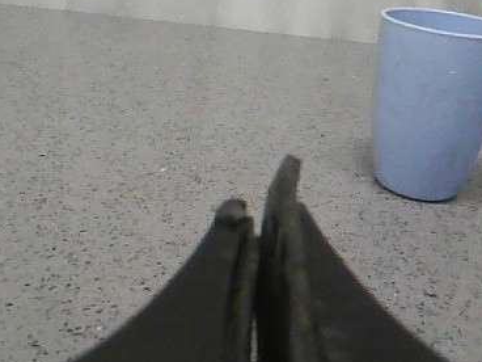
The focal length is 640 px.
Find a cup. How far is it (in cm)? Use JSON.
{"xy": [442, 59], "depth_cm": 34.9}
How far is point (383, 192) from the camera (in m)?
0.40
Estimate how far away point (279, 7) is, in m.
0.79
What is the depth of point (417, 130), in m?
0.37
